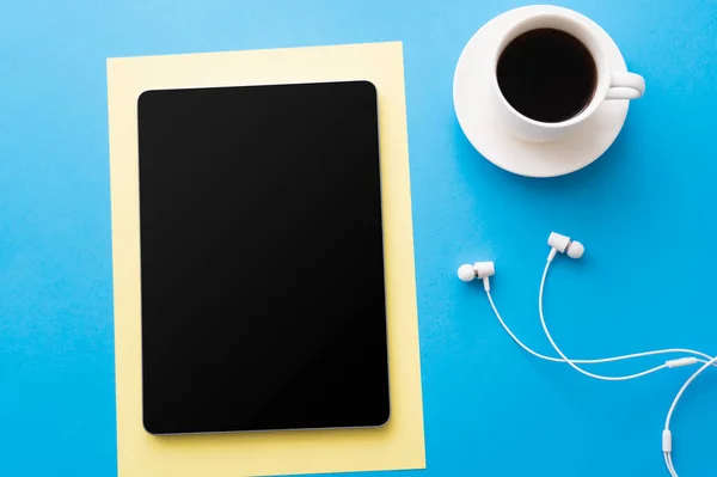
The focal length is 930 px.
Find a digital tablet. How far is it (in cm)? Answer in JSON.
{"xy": [262, 258], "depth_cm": 67.4}
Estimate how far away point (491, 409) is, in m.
0.68
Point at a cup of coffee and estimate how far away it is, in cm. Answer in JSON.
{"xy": [555, 77], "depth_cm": 63.0}
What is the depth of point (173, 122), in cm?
68.1
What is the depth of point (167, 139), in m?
0.68
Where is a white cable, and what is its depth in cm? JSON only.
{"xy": [586, 362], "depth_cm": 67.0}
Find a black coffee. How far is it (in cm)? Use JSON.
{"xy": [547, 75], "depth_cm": 63.0}
